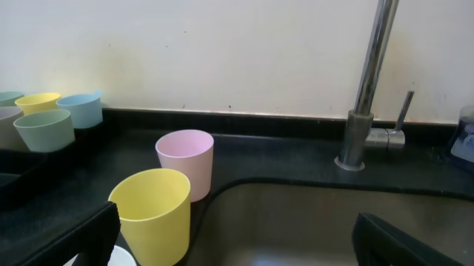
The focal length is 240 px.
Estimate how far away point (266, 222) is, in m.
0.335
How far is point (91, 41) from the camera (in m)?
0.486
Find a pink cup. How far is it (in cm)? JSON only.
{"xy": [185, 147], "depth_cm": 35.5}
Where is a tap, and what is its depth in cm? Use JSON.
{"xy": [363, 137], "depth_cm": 37.8}
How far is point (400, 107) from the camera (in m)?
0.466
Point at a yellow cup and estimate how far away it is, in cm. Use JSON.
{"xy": [37, 103], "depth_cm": 49.9}
